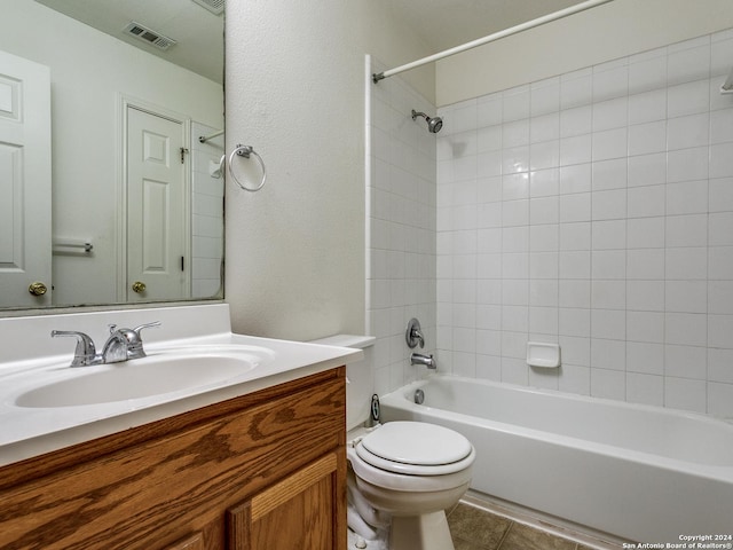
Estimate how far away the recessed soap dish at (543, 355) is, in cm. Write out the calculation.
Endpoints: (526, 356), (560, 356)
Physical span ≈ 19.1 cm
Apparent span = 560 - 526 = 34 px
Focal length ≈ 390 px
Distance = focal length · physical span / apparent span = 390 · 19.1 / 34 = 219.1 cm
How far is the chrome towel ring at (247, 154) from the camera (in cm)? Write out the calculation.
Endpoints: (247, 145), (247, 192)
Physical span ≈ 15.5 cm
Apparent span = 192 - 145 = 47 px
Distance = focal length · physical span / apparent span = 390 · 15.5 / 47 = 128.6 cm
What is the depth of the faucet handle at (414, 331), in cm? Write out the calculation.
Endpoints: (413, 317), (422, 349)
Physical span ≈ 18.6 cm
Apparent span = √((422 - 413)² + (349 - 317)²) = 33 px
Distance = focal length · physical span / apparent span = 390 · 18.6 / 33 = 219.8 cm
